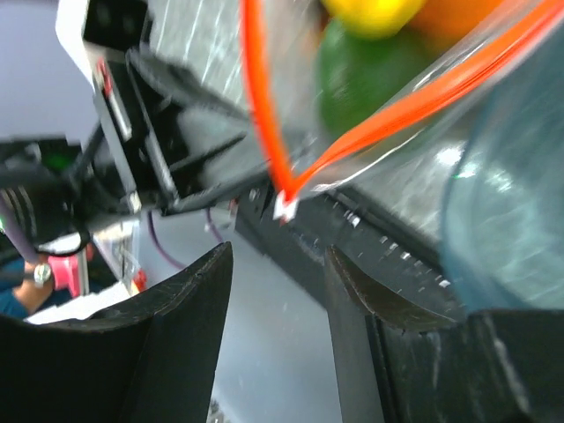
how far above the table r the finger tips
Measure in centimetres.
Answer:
17.9
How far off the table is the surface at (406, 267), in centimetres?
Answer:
0.0
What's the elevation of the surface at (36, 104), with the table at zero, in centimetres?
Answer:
16.0
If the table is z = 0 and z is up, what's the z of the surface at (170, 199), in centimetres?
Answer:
18.4
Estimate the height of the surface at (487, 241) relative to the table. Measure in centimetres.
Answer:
0.0
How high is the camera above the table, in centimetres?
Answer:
27.3
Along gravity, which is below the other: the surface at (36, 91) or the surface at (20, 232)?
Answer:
surface at (36, 91)
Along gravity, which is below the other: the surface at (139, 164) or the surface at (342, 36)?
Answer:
surface at (342, 36)
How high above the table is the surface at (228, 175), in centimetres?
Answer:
15.8
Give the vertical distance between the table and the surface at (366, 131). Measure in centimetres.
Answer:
14.8
